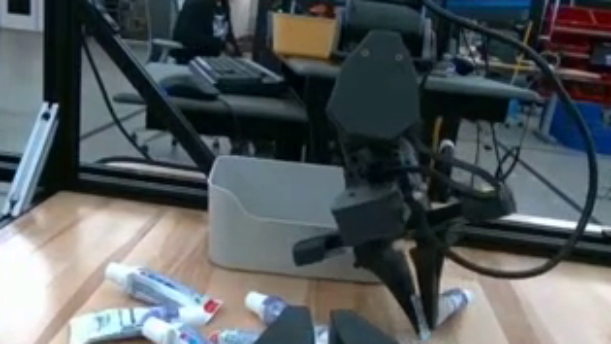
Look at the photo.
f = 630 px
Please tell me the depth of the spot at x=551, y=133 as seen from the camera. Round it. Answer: 17 ft
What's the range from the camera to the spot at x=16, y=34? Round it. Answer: 14 ft
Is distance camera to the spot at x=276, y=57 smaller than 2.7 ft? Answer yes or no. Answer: No
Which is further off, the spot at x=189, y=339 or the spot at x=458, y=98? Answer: The spot at x=458, y=98
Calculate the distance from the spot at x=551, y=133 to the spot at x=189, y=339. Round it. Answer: 17 ft
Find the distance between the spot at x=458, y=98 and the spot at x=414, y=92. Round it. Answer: 3 ft
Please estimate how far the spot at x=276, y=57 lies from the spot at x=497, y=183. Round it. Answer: 3 ft
